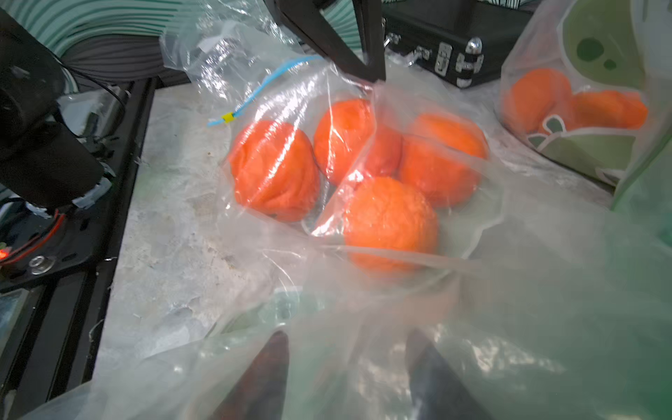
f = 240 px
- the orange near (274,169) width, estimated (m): 0.06
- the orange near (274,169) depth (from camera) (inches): 7
